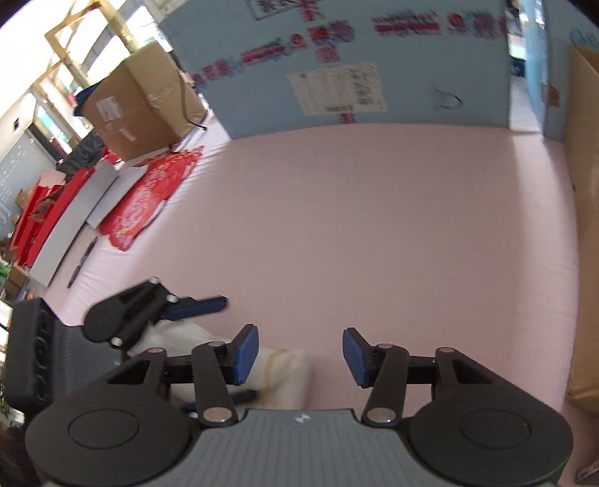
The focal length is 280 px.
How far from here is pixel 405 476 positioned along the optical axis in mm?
36

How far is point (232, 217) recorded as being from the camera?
348 millimetres

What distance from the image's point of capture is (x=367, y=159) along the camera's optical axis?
1.027 feet

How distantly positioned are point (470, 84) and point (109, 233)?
0.699m

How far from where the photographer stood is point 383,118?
13.36 inches

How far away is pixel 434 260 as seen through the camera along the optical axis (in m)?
0.214

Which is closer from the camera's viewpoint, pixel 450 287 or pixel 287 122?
pixel 450 287

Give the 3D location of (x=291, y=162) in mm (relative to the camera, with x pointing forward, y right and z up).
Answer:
(369, -13, 143)

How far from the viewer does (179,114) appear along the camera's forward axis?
60.0 cm

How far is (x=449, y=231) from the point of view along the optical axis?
0.222 meters

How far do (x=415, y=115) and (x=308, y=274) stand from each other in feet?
0.855

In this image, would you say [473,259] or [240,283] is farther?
[240,283]

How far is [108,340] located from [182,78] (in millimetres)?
688

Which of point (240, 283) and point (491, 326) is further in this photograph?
point (240, 283)

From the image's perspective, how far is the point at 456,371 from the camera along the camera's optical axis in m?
0.077

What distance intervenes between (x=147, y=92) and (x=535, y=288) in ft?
2.565

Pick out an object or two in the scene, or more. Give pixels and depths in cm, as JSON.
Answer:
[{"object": "bag", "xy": [285, 365], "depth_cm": 19.6}, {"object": "pen", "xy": [82, 262], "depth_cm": 50.0}]

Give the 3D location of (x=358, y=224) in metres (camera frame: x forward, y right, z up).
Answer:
(0.265, 0.056, 0.039)
